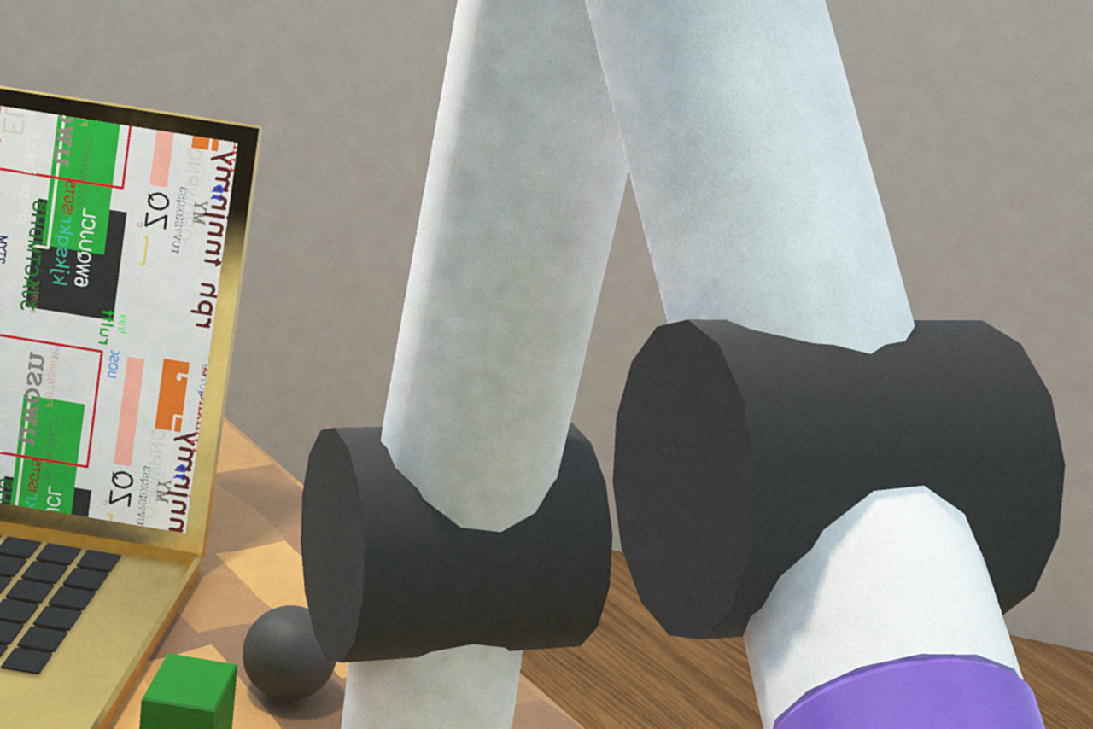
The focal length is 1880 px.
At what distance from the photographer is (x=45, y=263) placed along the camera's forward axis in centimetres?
87.0

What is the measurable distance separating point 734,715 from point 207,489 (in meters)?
1.84

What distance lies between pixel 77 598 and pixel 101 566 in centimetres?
3.3

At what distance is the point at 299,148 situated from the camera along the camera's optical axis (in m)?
2.95

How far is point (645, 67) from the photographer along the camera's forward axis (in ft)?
1.54

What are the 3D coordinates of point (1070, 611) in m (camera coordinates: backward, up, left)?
(-2.932, -0.386, -0.818)

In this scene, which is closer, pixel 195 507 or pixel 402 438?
pixel 402 438

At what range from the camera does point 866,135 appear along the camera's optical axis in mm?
2761

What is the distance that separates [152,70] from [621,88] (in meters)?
2.59

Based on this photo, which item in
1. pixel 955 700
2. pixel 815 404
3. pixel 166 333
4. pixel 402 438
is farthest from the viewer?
pixel 166 333

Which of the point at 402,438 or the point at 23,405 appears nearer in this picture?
the point at 402,438

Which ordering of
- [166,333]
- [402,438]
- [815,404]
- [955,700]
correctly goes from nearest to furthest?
[955,700]
[815,404]
[402,438]
[166,333]

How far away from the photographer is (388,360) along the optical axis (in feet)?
9.95

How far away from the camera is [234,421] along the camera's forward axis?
10.249ft

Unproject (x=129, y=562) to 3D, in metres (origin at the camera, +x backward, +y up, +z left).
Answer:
(-0.864, -0.091, 0.192)

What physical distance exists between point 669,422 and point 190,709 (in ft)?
1.03

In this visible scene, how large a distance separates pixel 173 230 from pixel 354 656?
12.50 inches

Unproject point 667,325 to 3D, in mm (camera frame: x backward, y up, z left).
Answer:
(-466, 10, -30)

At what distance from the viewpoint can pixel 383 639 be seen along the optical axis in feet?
1.98

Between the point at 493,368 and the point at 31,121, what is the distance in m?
0.38

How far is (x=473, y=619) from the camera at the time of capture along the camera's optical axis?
612 millimetres

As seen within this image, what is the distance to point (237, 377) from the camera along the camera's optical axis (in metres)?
3.10
